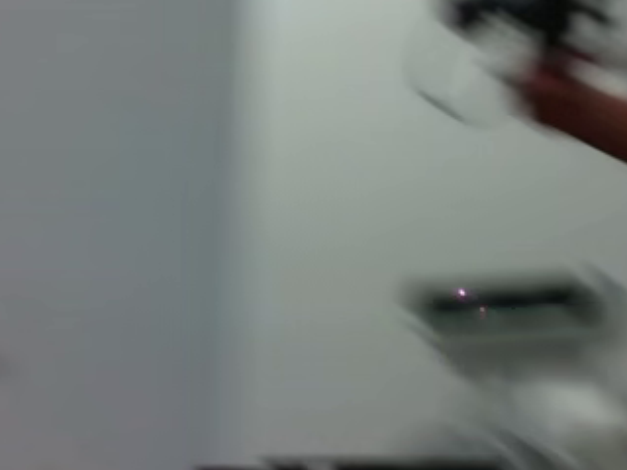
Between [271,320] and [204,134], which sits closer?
[204,134]

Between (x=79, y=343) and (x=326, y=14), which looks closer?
(x=79, y=343)

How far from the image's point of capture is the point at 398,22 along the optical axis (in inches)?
100.69

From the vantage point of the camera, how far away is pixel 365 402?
8.109ft

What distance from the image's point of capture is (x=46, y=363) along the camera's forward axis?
936mm

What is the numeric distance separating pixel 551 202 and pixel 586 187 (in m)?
0.085

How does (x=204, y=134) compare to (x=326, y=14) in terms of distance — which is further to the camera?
(x=326, y=14)

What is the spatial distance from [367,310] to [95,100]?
1569mm

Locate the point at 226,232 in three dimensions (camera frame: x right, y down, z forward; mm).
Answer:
(-72, -2, 986)

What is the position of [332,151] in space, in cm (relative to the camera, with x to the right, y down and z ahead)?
(3.9, -17.5, 250.1)

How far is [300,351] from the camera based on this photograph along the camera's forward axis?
8.092 ft

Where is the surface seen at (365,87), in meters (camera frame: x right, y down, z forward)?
(0.111, -0.314, 2.526)

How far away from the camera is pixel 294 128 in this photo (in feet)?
8.178

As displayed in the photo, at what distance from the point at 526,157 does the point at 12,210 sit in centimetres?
177.4

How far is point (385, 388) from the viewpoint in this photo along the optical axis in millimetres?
2474

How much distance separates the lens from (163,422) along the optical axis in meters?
0.959

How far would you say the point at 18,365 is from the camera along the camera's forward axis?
93.0 centimetres

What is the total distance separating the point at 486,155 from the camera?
2.553 m

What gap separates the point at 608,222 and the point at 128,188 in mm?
1795

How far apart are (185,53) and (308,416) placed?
156.4 cm

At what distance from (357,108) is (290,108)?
0.142 m
